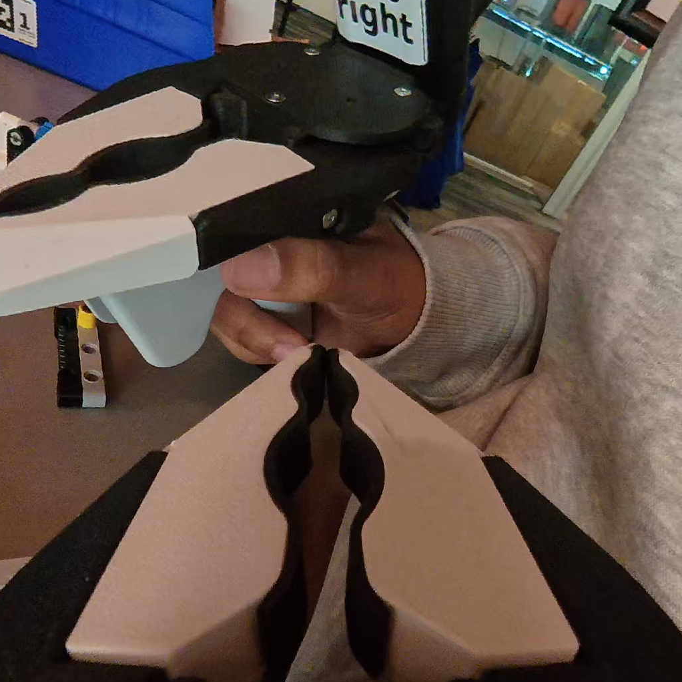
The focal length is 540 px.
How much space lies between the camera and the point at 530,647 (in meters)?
0.06

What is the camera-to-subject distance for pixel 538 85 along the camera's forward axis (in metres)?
4.25

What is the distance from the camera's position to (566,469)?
0.16 m

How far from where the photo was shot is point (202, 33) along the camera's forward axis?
16.63 inches

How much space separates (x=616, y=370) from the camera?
0.518ft

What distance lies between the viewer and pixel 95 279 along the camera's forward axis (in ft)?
0.41

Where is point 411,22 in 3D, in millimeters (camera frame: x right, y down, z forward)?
(22, -94, 177)

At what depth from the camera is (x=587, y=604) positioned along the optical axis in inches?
2.63

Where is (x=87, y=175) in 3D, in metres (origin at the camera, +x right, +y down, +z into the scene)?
(-0.063, -0.040, 0.139)

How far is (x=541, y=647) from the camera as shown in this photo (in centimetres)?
6.1

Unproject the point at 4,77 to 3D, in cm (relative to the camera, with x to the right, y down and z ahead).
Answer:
(-23.8, -18.2, 40.7)

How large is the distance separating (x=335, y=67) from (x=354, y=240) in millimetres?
55

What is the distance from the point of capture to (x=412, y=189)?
2559 millimetres
